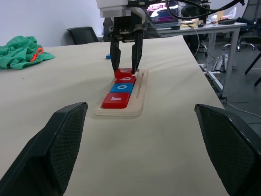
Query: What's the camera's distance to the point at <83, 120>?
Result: Somewhere near 3.8 inches.
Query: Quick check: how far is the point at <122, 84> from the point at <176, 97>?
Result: Around 3.2 inches.
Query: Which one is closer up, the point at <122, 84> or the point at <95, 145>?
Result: The point at <95, 145> sits closer.
